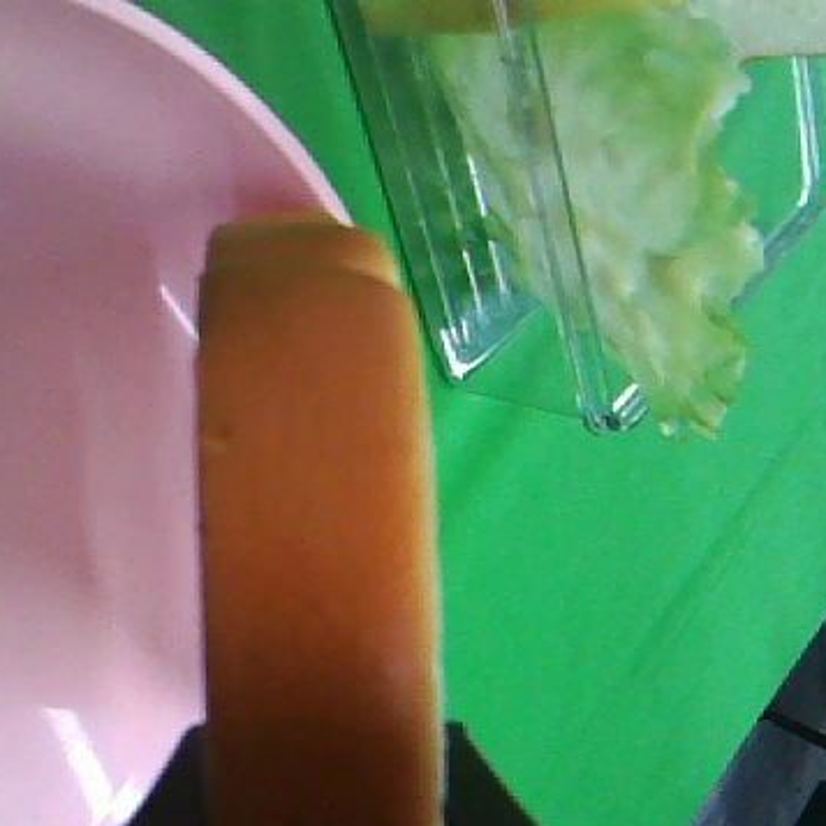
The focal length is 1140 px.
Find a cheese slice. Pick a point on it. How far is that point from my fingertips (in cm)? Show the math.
Where the fingertips would meet: pixel (314, 804), depth ≈ 12.1 cm
Cheese slice: pixel (322, 739), depth ≈ 8.5 cm
Ahead = object depth - fingertip depth = 8.5 - 12.1 = -3.6 cm
Right of the fingertips ≈ 0.1 cm
Down from the fingertips ≈ -1.4 cm
Straight-line distance = sqrt(ahead^2 + right^2 + down^2) = sqrt((-3.6)^2 + 0.1^2 + (-1.4)^2) = 3.9 cm
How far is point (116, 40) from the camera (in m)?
0.175
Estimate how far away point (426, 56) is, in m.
0.244
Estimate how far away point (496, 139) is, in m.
0.240
